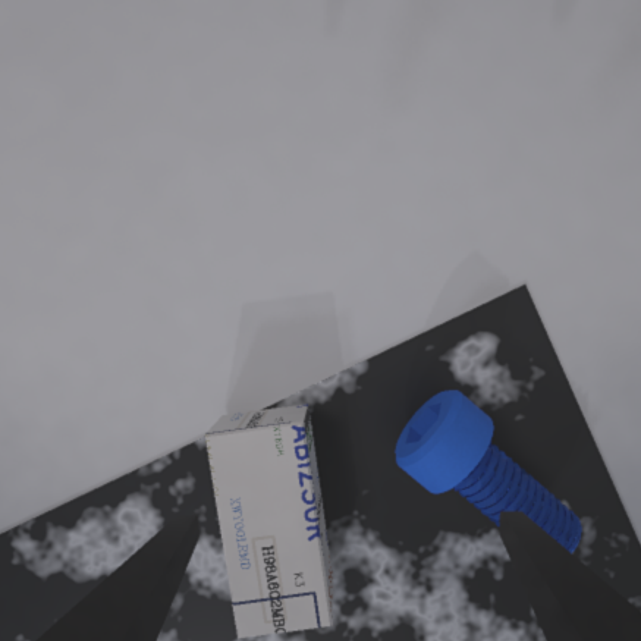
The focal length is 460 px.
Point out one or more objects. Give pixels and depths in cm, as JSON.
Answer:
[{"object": "box", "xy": [272, 519], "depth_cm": 14.5}, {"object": "bolt", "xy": [492, 475], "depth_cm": 13.9}]

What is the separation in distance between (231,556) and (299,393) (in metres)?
0.06

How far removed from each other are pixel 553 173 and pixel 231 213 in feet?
0.37

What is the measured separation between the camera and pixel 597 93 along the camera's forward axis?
155 millimetres

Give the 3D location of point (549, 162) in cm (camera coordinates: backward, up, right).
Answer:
(-15.7, 5.5, 7.9)

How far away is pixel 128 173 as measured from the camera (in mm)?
163

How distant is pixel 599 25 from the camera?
153 mm

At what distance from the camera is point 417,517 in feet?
0.55

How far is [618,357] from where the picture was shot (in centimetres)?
16.0

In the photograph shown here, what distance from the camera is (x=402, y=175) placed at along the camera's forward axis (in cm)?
15.9

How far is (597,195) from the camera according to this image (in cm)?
15.7

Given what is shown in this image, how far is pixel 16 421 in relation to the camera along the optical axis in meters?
0.17

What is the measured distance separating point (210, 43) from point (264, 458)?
0.14m

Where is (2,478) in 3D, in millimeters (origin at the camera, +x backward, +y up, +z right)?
(-172, -57, -114)

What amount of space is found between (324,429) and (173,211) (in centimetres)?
9.2
